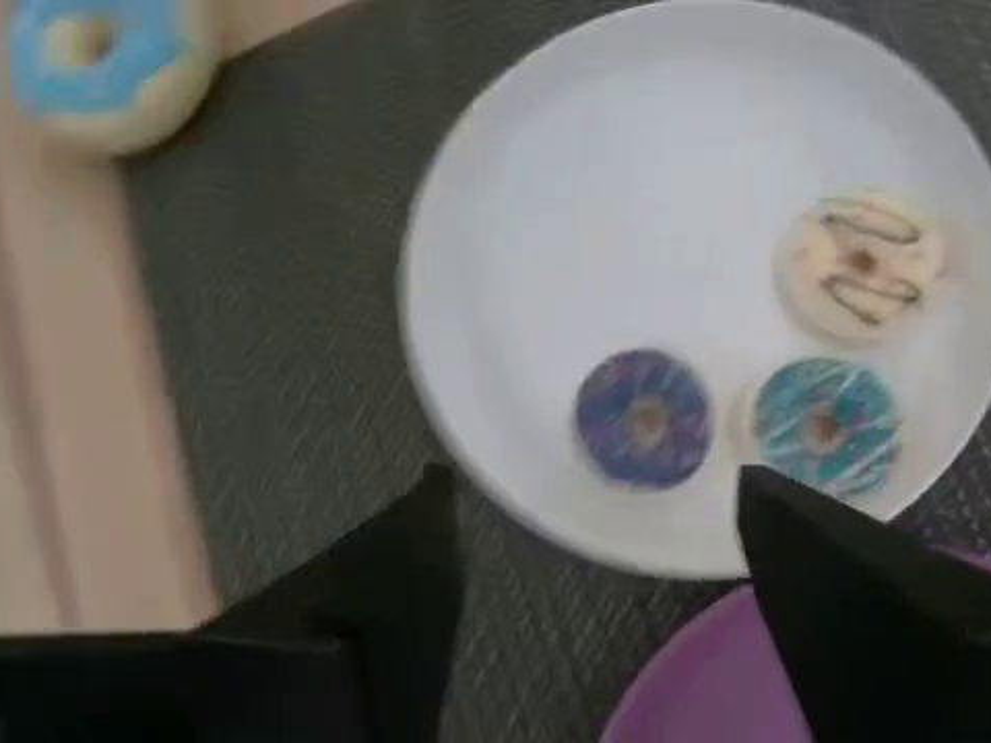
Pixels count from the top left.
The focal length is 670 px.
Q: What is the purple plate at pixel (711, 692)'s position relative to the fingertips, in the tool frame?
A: 4.2 cm right, 11.3 cm down and 6.8 cm forward, gripper frame.
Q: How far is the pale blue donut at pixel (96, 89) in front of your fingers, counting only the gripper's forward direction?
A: Around 18.0 cm to go.
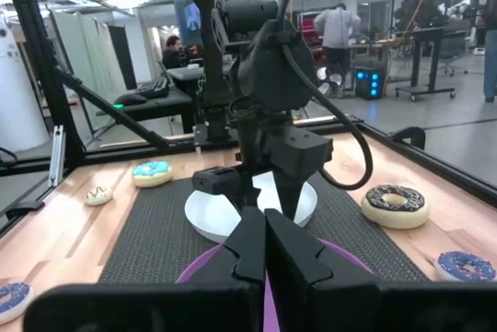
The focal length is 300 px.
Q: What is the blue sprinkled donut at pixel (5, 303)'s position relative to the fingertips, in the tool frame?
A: 25.4 cm left, 18.7 cm down and 14.5 cm forward, gripper frame.
